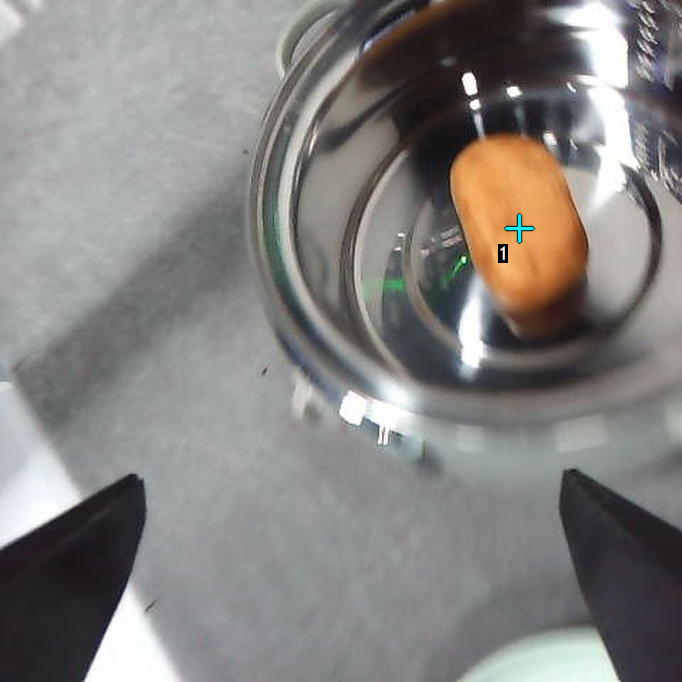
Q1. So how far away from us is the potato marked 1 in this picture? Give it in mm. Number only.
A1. 291

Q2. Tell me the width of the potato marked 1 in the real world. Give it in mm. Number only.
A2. 51

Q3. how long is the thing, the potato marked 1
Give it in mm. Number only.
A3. 108

